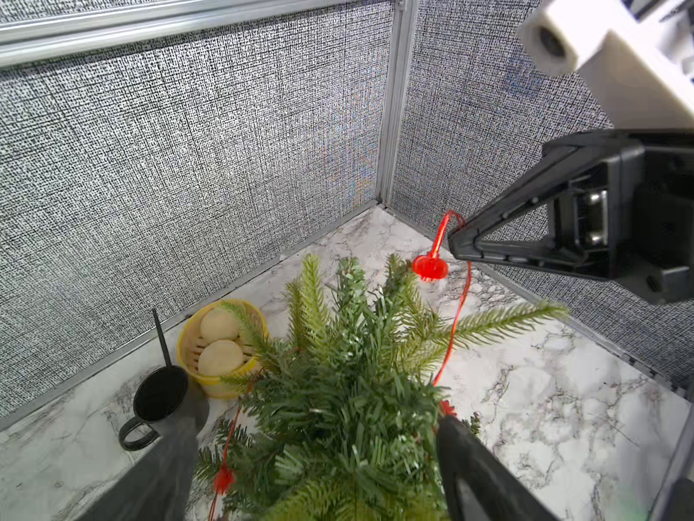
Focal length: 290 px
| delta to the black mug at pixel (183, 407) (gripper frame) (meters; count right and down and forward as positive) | -0.182, 0.273, 0.226 |
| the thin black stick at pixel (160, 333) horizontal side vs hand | left |
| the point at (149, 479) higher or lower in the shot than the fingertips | lower |
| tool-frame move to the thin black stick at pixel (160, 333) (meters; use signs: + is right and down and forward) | -0.222, 0.191, 0.280 |
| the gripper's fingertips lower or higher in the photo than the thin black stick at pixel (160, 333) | lower |
